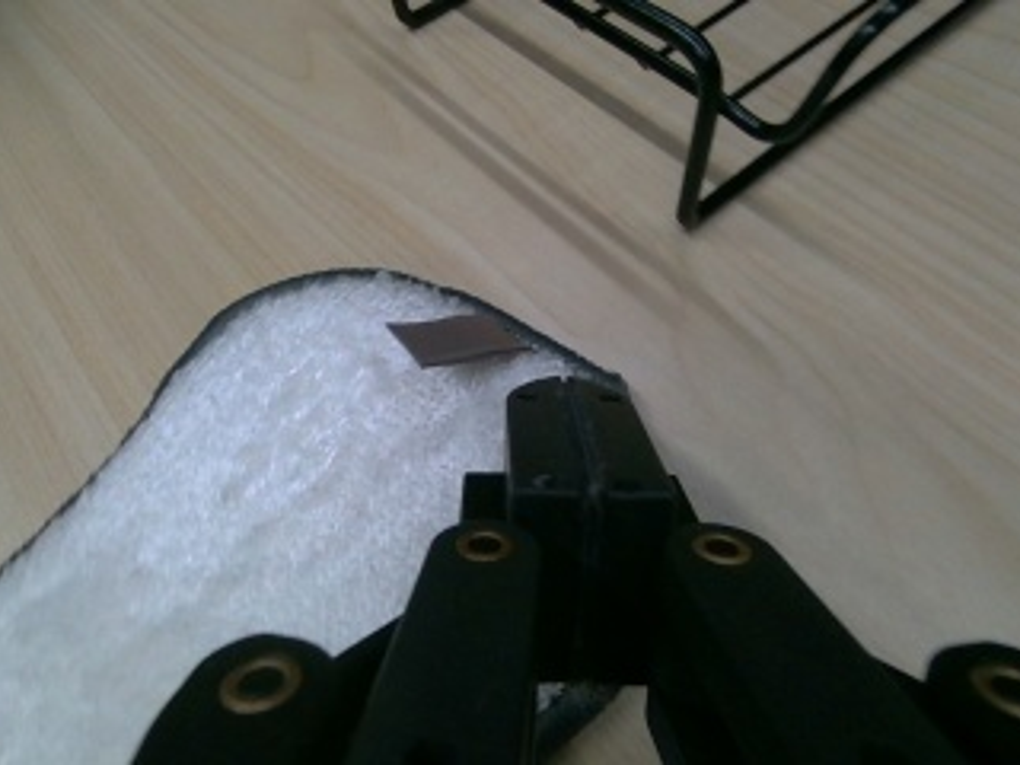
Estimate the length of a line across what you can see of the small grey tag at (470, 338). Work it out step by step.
True size: about 2.3 cm
Edges: (402, 346), (516, 333)
Size in pixels = sqrt((516 - 402)^2 + (346 - 333)^2) = 115 px
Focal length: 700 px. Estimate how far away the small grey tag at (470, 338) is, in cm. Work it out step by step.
Distance = focal length * true size / size in pixels = 700 * 2.3 / 115 = 14.0 cm
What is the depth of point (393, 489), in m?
0.112
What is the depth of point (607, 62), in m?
0.183
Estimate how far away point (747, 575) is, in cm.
6.5
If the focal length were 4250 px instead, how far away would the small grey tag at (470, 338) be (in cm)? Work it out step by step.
Distance = focal length * true size / size in pixels = 4250 * 2.3 / 115 = 85.0 cm
